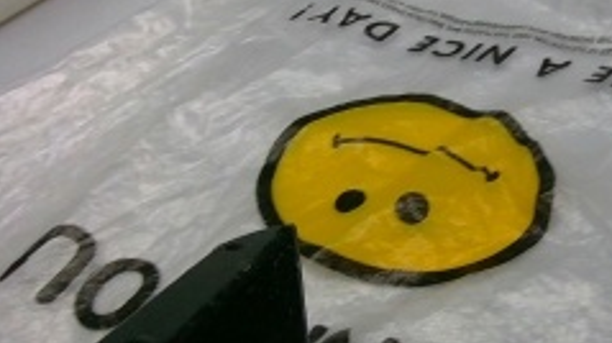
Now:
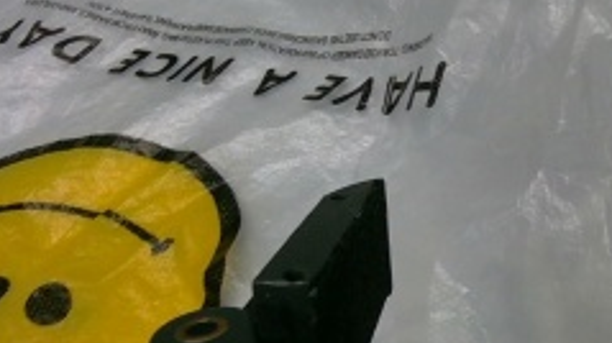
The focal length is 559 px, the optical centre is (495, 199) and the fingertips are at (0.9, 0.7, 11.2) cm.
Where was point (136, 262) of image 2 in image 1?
[471, 186]
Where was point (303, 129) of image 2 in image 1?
[587, 103]
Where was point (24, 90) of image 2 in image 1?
[345, 58]
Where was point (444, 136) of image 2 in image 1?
out of view
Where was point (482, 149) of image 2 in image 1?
out of view
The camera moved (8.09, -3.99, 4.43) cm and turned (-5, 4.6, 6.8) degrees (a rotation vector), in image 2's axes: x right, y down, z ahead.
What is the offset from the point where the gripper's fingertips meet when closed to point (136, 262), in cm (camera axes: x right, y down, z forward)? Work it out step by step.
Same point in image 1: (471, 186)
Lens distortion: small
Without the rotation = (471, 186) rotated by (5, -4.6, -6.8) degrees = (421, 142)
Parallax in x = 421 - 136 = 285 px
Pixels from centre = 421 - 495 = -74 px
Depth = (focal length · move right - pixels from centre · move ahead) / parallax = (559 · 8.09 - (-74) · 4.43) / 285 = (4522.31 - (-327.82)) / 285 = 4850.13 / 285 = 17.0 cm
Right of the camera = (x - centre x) · depth / focal length = (136 - 495) · 17.0 / 559 = -10.9 cm
Down from the camera = (y - centre y) · depth / focal length = (262 - 199) · 17.0 / 559 = 1.9 cm
From the fingertips = (right, down, depth) - fingertips = (-10.9, 1.9, 17.0) - (0.9, 0.7, 11.2) = (-11.8, 1.2, 5.8) cm
Between the fingers? no
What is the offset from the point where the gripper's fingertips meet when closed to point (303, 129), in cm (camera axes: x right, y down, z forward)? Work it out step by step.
Same point in image 1: (587, 103)
Lens distortion: small
Without the rotation = (587, 103) rotated by (5, -4.6, -6.8) degrees = (528, 45)
Parallax in x = 528 - 303 = 225 px
Pixels from centre = 528 - 495 = 33 px
Depth = (focal length · move right - pixels from centre · move ahead) / parallax = (559 · 8.09 - 33 · 4.43) / 225 = (4522.31 - 146.19) / 225 = 4376.12 / 225 = 19.4 cm
Right of the camera = (x - centre x) · depth / focal length = (303 - 495) · 19.4 / 559 = -6.7 cm
Down from the camera = (y - centre y) · depth / focal length = (129 - 199) · 19.4 / 559 = -2.4 cm
From the fingertips = (right, down, depth) - fingertips = (-6.7, -2.4, 19.4) - (0.9, 0.7, 11.2) = (-7.6, -3.1, 8.2) cm
Between the fingers? no
